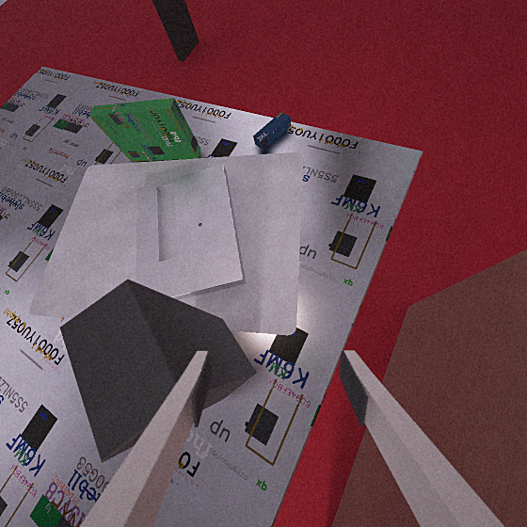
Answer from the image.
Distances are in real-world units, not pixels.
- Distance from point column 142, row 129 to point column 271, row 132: 8.1 inches
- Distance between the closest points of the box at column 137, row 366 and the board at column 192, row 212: 1.6 inches
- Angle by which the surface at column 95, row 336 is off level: 0°
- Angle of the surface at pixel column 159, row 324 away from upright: 0°
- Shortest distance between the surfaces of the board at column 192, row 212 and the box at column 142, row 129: 1.8 inches
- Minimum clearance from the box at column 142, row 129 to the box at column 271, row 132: 3.9 inches
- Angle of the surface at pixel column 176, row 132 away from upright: 0°
